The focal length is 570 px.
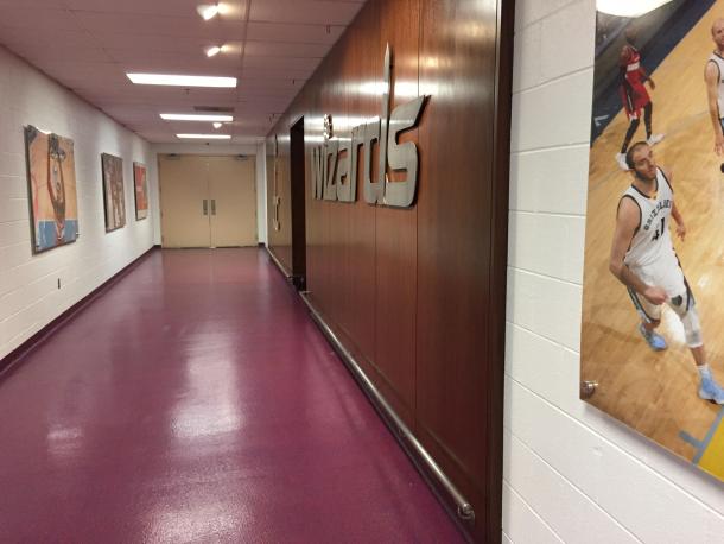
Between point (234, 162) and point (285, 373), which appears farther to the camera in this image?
point (234, 162)

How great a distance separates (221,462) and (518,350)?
1.89 metres

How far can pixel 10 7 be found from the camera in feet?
13.3

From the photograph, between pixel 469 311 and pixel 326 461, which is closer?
pixel 469 311

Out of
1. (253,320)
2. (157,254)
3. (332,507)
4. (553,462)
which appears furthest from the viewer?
(157,254)

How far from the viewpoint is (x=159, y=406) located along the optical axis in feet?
13.0

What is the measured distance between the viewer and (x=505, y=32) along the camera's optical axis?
199cm

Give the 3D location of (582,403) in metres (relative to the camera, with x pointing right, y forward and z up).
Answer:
(0.64, 1.66, -0.38)

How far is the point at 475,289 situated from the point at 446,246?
14.2 inches

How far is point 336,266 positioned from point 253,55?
2.18m

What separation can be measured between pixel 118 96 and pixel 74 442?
19.0 ft

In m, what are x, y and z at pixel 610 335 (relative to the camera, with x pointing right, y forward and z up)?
(0.64, 1.47, -0.16)

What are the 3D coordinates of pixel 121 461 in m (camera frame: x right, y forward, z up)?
(-1.33, 3.15, -1.05)

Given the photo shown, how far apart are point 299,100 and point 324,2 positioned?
11.6 ft

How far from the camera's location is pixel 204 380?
4527 millimetres

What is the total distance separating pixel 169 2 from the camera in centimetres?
396

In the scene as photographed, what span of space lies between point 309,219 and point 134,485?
447 cm

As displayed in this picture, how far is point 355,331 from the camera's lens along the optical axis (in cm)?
460

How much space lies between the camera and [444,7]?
2.55 meters

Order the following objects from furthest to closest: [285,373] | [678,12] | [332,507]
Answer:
[285,373], [332,507], [678,12]

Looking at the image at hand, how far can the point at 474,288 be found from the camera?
2266mm

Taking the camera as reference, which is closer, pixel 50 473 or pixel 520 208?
pixel 520 208

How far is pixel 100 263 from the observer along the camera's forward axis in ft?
28.2
